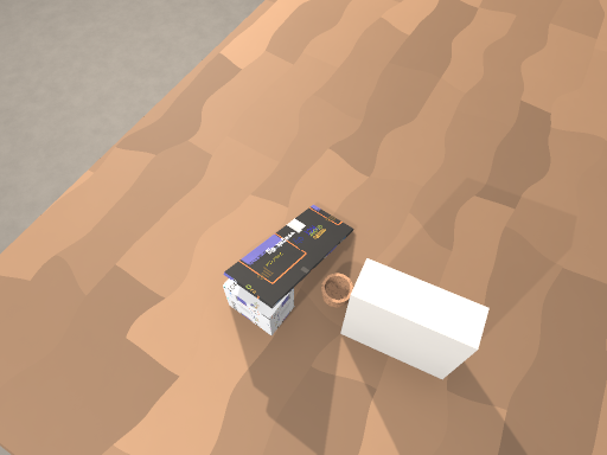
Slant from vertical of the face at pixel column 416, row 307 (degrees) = 90
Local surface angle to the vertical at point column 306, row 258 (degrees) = 66
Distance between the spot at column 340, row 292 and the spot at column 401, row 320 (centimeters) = 11.7
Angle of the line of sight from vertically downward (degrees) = 31
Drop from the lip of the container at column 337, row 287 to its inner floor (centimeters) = 1.2
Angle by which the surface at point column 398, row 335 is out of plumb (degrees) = 0
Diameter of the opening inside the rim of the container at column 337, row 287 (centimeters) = 2.6
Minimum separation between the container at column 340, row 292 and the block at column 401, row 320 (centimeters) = 0.4
